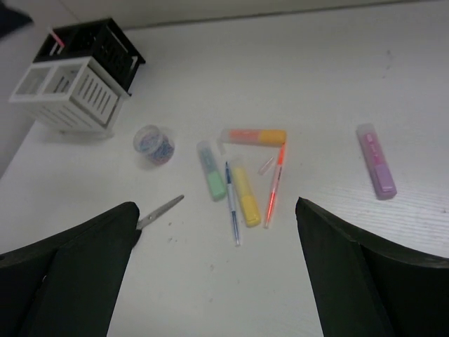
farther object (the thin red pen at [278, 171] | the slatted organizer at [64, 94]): slatted organizer
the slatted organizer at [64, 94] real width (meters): 0.213
